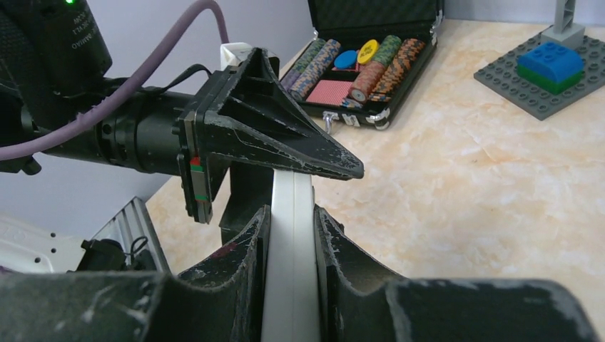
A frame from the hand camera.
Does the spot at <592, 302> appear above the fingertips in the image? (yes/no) No.
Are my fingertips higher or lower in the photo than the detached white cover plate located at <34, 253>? Higher.
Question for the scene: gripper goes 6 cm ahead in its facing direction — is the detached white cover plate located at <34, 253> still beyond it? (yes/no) Yes.
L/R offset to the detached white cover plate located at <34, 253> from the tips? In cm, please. Left by 34.6 cm.
